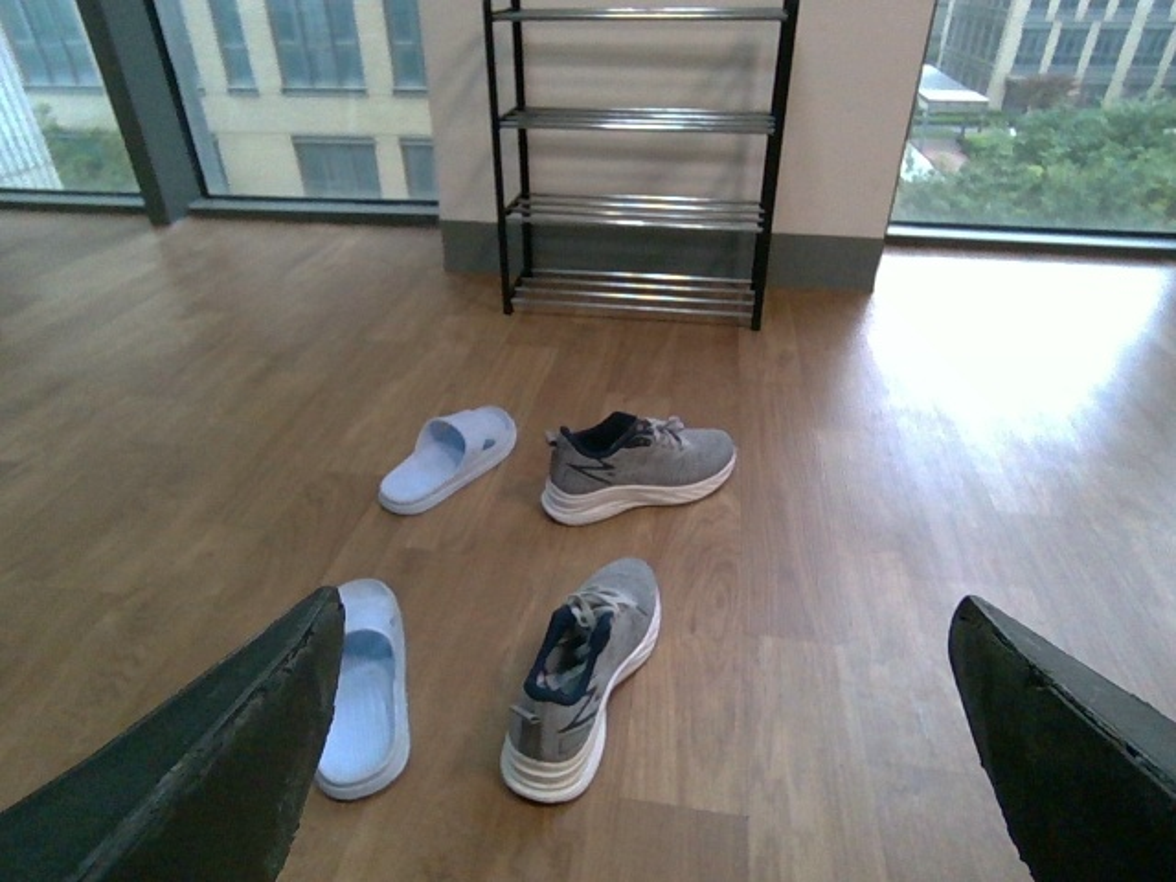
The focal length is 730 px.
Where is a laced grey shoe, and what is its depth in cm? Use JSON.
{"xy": [601, 634], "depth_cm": 61.7}
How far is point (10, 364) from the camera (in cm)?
129.1
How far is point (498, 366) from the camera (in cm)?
129.7
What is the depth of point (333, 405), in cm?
117.7
